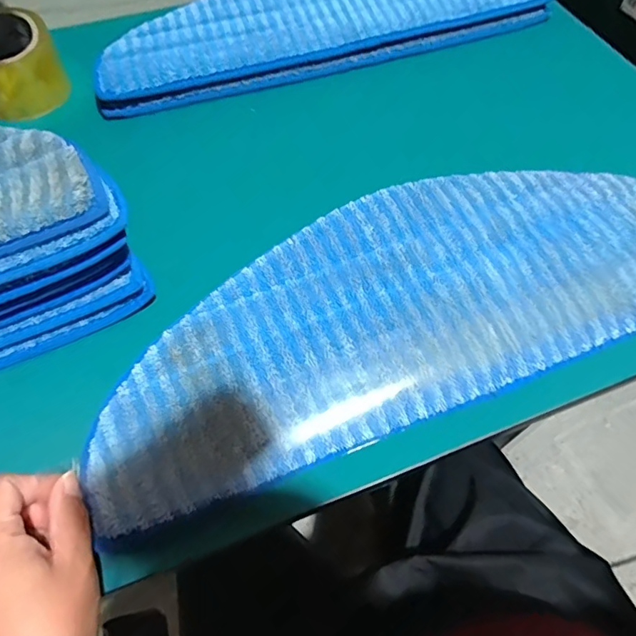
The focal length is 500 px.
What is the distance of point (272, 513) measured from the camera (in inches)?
11.79

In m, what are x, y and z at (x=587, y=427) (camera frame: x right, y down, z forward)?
(0.590, 0.239, 1.106)

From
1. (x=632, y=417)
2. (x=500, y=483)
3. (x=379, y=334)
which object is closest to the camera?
(x=379, y=334)

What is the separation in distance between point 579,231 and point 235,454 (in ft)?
0.946

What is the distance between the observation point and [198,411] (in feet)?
0.978

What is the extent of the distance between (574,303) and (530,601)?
26.7 centimetres

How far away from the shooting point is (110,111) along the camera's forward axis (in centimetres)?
48.8

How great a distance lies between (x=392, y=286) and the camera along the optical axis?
0.336m

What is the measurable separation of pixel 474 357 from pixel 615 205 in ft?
0.581

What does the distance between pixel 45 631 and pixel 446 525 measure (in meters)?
0.410

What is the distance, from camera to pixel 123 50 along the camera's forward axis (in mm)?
500

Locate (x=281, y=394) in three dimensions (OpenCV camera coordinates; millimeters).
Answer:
(-22, 47, 305)

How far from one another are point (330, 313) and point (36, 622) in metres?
0.222

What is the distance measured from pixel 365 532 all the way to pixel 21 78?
701mm

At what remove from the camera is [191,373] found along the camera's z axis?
1.008ft

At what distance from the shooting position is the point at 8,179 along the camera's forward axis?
0.301m

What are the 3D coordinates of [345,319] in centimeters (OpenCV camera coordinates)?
(1.8, 0.1, 32.6)

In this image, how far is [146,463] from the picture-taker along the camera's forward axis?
0.285 metres

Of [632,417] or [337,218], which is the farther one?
[632,417]

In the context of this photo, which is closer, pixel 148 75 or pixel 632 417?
pixel 148 75

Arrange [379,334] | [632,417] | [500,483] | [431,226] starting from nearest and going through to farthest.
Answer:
[379,334] → [431,226] → [500,483] → [632,417]

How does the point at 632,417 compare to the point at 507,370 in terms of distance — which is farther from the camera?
the point at 632,417

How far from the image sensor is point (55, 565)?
24.4cm
